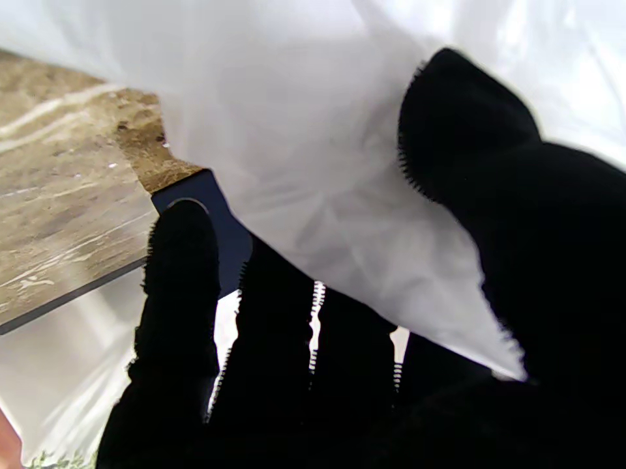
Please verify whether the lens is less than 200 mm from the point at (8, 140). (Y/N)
Y.
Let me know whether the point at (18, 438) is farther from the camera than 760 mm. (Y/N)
N.
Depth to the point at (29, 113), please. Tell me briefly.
Estimated at 101 mm.
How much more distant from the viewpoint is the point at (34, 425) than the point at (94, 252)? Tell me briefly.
by 148 mm
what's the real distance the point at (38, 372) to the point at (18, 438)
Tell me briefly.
It comes to 73 mm.
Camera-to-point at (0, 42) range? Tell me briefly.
Estimated at 74 mm.
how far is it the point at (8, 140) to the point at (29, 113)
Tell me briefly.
Somewhere around 13 mm.
